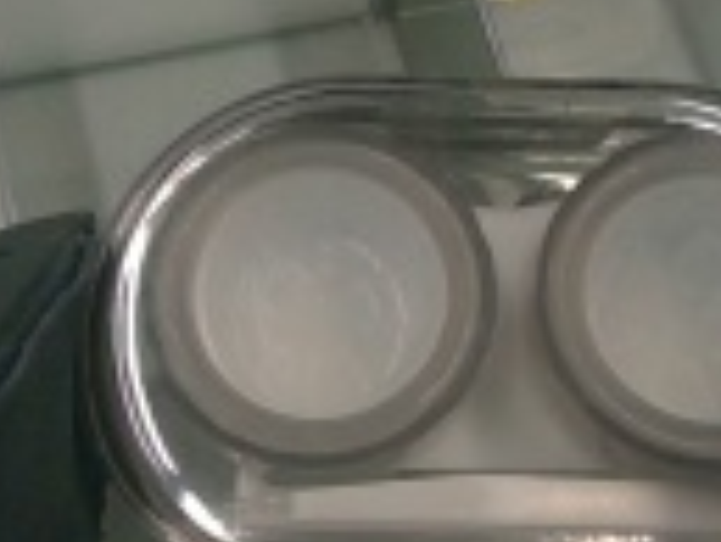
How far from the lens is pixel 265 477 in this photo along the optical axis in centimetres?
7.5

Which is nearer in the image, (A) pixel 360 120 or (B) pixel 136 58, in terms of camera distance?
(A) pixel 360 120

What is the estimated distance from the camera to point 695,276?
78 mm

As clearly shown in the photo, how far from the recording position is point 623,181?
0.079 meters

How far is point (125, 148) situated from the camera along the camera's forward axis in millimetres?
175

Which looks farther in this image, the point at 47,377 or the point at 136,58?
the point at 136,58

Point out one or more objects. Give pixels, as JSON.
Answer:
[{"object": "clear oval case", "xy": [505, 338]}]

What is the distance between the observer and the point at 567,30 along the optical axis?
189mm

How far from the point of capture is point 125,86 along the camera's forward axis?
0.178 meters

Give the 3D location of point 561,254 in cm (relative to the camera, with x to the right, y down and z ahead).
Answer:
(1.3, -0.1, 7.8)

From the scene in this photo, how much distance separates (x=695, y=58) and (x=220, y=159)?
13.0 centimetres

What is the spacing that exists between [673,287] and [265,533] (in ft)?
0.098

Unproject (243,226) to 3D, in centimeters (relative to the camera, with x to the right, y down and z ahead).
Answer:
(-0.8, -0.3, 7.9)

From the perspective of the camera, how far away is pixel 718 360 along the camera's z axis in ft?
0.250

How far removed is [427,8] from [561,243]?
0.092 metres

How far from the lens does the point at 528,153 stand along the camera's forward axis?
0.081 meters

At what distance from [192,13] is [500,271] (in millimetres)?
102
